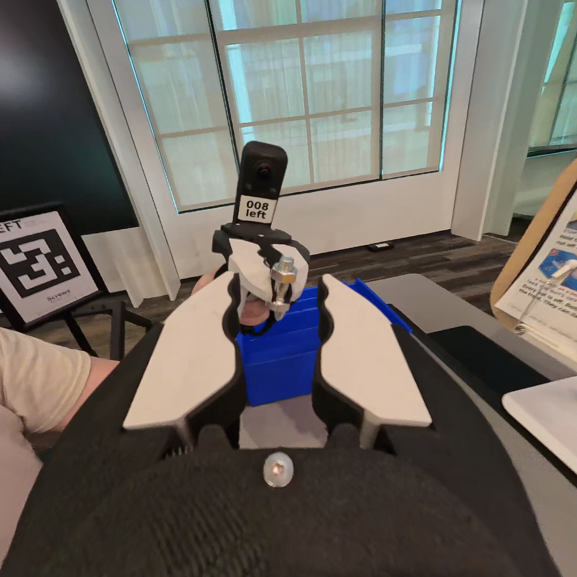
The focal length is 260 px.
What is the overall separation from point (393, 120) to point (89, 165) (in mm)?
2824

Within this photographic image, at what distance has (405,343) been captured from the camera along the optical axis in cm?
8.6

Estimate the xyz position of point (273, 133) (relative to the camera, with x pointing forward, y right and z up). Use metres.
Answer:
(2.586, -0.152, 1.551)

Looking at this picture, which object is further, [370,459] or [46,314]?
[46,314]

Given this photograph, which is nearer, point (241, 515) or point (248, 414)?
point (241, 515)

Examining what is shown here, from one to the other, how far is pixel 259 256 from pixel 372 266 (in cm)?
263.1

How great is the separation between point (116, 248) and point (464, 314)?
2.72 meters

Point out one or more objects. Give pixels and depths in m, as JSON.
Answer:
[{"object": "bolt", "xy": [281, 292], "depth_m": 0.174}, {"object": "instruction board", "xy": [548, 280], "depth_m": 0.316}, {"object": "blue bin", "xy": [277, 364], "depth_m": 0.394}, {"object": "white tray", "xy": [548, 418], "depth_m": 0.360}]

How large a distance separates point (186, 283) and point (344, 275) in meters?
1.75

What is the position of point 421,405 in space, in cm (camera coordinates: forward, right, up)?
(6.7, 3.4, -3.0)

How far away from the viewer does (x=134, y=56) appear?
2162mm

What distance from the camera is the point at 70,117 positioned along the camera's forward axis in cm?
105.0

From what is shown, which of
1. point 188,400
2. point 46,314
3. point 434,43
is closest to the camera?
point 188,400

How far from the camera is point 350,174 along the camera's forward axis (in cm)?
288.4

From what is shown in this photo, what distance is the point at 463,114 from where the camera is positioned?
2768 millimetres

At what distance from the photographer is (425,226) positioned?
3215 millimetres

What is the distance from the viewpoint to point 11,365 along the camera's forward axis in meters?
0.30

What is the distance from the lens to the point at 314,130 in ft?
8.67
